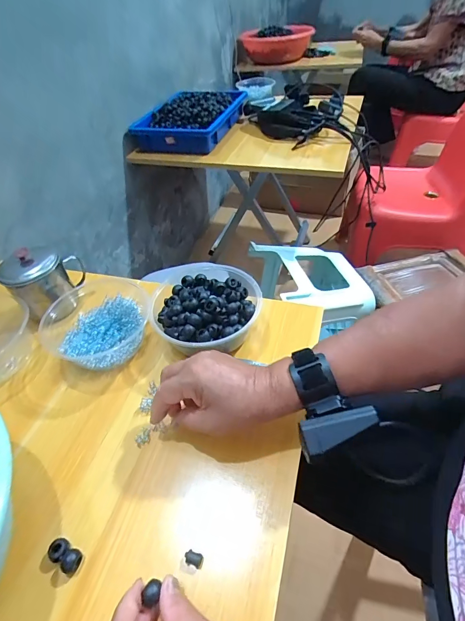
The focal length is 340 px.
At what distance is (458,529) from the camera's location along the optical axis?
0.827 ft

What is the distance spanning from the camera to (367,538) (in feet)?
1.22

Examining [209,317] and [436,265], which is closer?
[209,317]

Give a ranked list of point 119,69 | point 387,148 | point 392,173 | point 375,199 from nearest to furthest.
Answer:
point 119,69
point 375,199
point 392,173
point 387,148

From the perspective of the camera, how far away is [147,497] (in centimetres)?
33.3

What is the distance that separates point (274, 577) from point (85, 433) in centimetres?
24.2

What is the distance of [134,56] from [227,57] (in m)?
0.67

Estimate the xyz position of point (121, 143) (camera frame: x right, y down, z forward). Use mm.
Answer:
(-308, -464, 938)

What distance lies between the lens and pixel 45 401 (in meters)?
0.42

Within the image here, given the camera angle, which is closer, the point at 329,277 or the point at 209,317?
the point at 209,317

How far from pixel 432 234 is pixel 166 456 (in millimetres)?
1006

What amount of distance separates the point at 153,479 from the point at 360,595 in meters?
0.56

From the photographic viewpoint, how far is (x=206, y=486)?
0.34 m

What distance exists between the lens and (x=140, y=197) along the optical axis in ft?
3.58

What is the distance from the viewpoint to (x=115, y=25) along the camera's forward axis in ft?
2.67

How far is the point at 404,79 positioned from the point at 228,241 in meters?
1.07

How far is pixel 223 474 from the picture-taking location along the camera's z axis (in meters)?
0.34

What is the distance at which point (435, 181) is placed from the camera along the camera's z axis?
1192 mm

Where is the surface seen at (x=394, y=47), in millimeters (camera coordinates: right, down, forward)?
(668, -1085, 1397)

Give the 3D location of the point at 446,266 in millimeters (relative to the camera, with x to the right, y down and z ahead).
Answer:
(586, -121, 927)

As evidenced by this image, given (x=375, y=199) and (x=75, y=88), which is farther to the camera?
(x=375, y=199)

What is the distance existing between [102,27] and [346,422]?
965mm

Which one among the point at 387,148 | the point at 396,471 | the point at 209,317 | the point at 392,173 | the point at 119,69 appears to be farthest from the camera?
the point at 387,148
